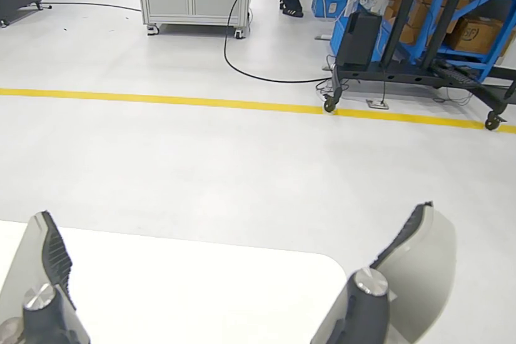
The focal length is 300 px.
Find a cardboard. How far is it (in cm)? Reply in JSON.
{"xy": [474, 34], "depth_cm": 199.1}
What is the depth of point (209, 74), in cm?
212.9
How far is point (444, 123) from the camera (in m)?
1.72
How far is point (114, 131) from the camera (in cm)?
160.1
